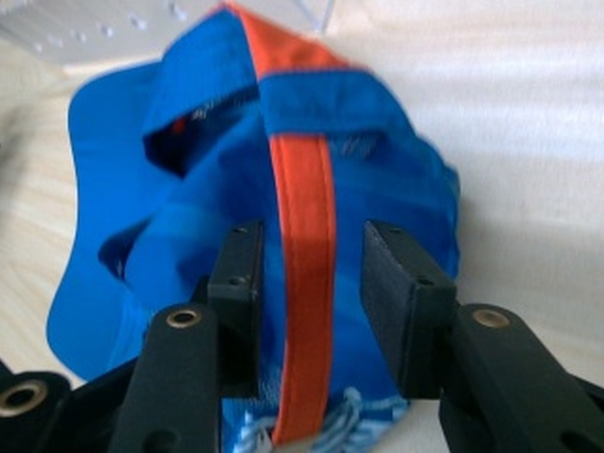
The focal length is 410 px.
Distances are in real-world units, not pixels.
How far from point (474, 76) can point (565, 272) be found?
0.248ft

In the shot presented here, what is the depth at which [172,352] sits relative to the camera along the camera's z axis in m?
0.06

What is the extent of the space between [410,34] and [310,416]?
150 mm

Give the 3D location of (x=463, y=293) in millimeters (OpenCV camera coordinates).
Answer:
(53, 22, 139)

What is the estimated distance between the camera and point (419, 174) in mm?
119

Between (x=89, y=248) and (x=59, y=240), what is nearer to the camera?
(x=89, y=248)

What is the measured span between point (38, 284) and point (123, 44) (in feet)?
0.61

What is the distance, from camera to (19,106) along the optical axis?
400 millimetres

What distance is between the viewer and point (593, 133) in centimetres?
13.0

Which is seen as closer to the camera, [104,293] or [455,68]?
[455,68]

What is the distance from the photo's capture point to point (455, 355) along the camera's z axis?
68 mm

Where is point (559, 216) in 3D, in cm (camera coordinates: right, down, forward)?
(7.9, -0.3, 13.0)

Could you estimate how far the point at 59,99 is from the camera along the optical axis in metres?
0.35

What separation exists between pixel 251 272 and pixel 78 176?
241 millimetres

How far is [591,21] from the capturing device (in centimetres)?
13.7

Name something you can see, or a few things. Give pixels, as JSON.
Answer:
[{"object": "orange band", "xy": [304, 216]}]

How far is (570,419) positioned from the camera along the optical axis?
50mm

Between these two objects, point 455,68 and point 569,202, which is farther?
point 455,68
